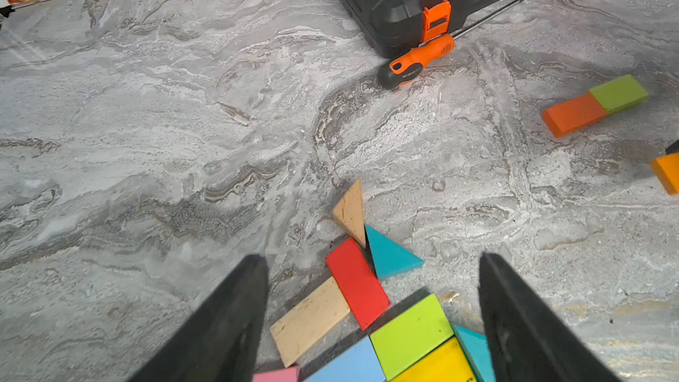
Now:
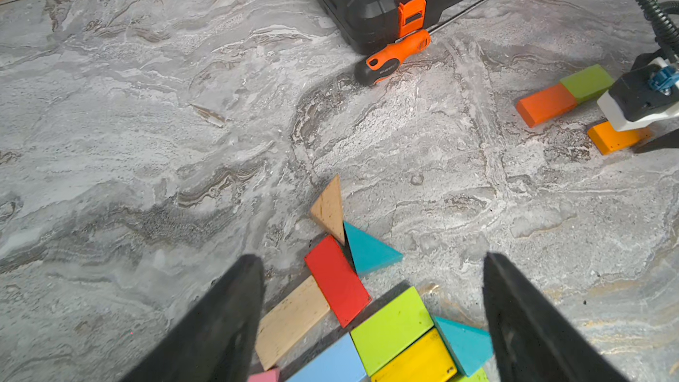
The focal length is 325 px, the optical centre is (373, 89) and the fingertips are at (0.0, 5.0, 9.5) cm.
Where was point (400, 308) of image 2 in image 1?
[420, 314]
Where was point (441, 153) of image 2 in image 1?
[463, 159]
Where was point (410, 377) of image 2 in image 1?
out of view
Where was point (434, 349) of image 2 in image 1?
[454, 358]
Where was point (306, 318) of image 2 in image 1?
[326, 319]
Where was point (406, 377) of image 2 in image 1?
out of view
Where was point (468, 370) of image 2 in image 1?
[487, 381]
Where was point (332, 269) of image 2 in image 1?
[353, 271]
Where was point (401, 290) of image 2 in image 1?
[421, 297]
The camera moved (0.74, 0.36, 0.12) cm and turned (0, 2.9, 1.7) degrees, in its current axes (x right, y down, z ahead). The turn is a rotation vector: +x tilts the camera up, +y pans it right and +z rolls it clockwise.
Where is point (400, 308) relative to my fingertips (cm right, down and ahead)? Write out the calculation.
In image 1: (420, 314)
Lens distortion: small, but non-square pixels can throw off triangulation
Estimated depth ≈ 26.1 cm
Right of the camera ≈ 2.2 cm
Down from the camera ≈ 16.6 cm
Offset = (right, down, depth) − fingertips = (2.2, 16.6, 26.1) − (0.0, 5.0, 9.5) = (2.2, 11.6, 16.6) cm
Would closing now pinch that exact spot? no
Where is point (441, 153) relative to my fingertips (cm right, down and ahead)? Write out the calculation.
In image 1: (463, 159)
Lens distortion: small
Corrected for the turn = (463, 159) rotated by (0, -2.9, -1.7) degrees = (448, 156)
Shift in x = 448 − 441 = 7 px, too small to triangulate
Estimated depth ≈ 34.5 cm
Right of the camera ≈ 7.2 cm
Down from the camera ≈ 6.4 cm
Offset = (right, down, depth) − fingertips = (7.2, 6.4, 34.5) − (0.0, 5.0, 9.5) = (7.2, 1.4, 25.0) cm
Would closing now pinch that exact spot? no
